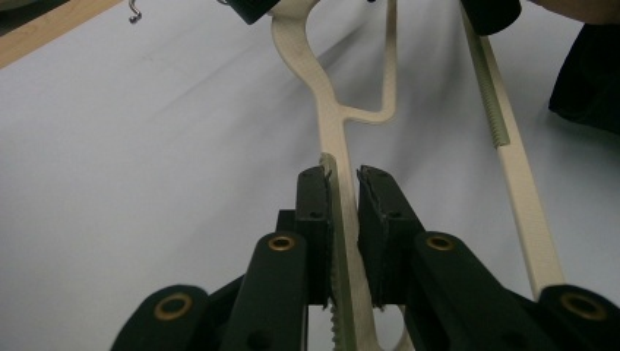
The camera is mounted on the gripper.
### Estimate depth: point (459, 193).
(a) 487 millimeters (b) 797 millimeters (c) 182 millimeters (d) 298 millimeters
(c)

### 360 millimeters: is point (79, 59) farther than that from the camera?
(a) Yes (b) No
(b)

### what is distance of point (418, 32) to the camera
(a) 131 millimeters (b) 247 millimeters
(b)

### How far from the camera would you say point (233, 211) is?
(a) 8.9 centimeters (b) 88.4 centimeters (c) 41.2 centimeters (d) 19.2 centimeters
(d)

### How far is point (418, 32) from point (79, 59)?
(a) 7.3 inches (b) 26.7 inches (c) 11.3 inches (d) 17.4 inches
(c)

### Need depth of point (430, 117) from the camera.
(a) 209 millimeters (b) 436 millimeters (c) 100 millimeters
(a)

